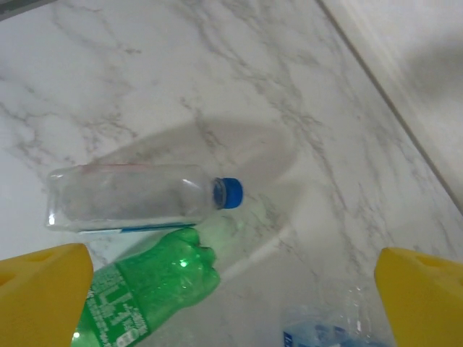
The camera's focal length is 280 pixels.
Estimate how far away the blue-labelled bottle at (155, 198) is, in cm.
24.1
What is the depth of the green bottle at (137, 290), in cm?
20.4
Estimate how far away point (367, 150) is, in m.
0.454
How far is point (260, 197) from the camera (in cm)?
33.3
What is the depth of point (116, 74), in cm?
27.9
